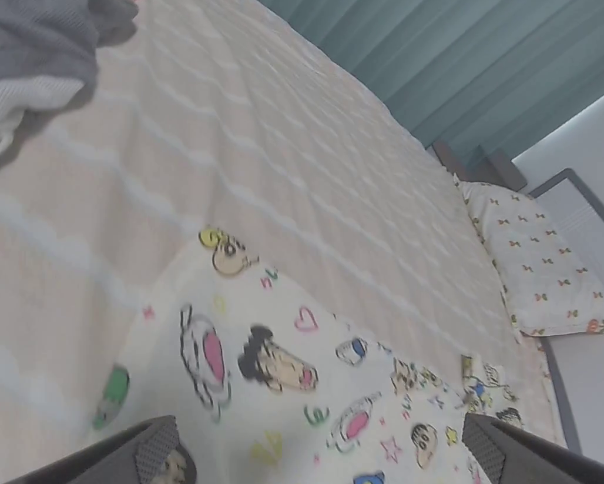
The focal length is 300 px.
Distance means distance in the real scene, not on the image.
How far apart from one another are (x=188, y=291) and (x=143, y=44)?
343mm

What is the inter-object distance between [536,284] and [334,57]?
1.162 m

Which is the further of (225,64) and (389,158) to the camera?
(389,158)

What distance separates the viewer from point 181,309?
0.180m

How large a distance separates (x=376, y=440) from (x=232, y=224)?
22.4 cm

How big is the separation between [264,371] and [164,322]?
0.075 meters

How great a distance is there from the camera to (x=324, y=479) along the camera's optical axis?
174mm

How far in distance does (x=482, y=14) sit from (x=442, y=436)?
148.8cm

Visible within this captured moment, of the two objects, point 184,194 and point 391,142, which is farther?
point 391,142

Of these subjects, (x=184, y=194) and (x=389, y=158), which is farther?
(x=389, y=158)

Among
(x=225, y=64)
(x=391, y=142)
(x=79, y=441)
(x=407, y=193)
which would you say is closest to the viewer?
(x=79, y=441)

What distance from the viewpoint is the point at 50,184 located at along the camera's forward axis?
175 millimetres

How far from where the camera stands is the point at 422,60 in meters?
1.172

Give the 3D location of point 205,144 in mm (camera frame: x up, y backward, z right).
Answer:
(99, -298, -98)

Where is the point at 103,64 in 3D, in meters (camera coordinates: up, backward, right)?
(0.191, -0.269, -0.210)

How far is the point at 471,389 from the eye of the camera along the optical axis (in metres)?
0.349

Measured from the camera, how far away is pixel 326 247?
12.98 inches

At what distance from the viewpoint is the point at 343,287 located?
1.015 feet

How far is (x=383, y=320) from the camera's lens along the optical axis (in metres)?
0.322

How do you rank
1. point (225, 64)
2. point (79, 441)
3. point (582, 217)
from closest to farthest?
point (79, 441), point (225, 64), point (582, 217)

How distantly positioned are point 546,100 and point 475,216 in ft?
2.858

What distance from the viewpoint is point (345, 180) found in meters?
0.462

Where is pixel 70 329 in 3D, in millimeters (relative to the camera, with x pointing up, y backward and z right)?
(-45, -139, -127)
